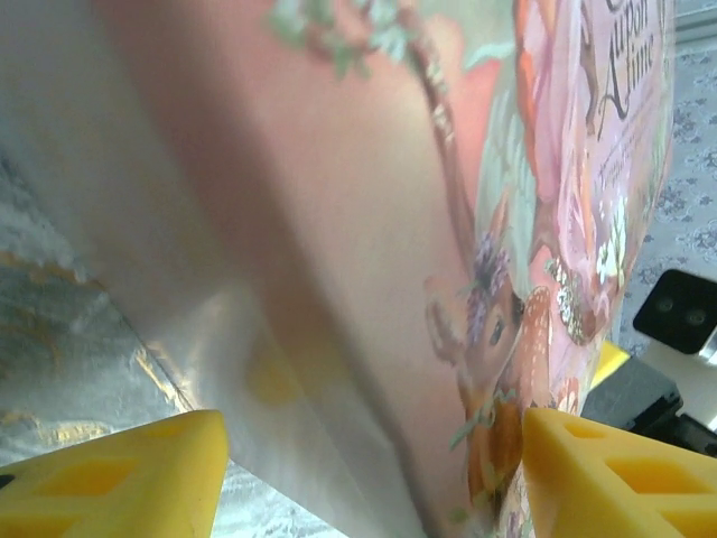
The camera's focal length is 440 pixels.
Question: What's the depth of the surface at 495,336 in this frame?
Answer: 0.077 m

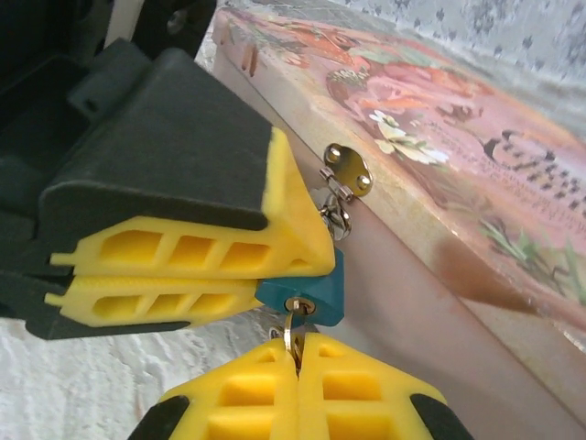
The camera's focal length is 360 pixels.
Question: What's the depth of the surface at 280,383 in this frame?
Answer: 0.068 m

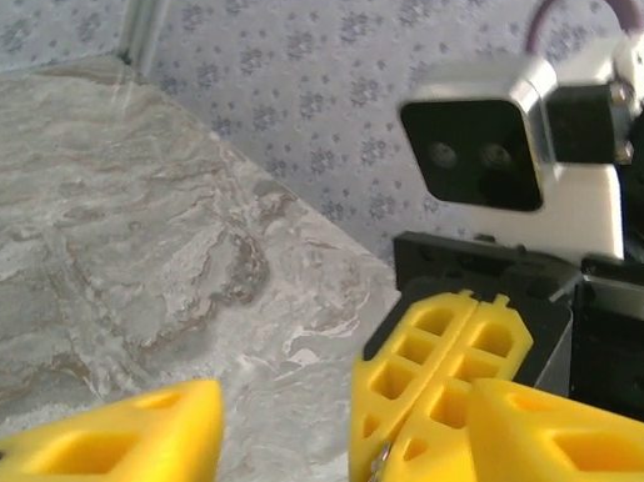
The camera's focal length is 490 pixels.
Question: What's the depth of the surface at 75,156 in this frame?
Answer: 0.573 m

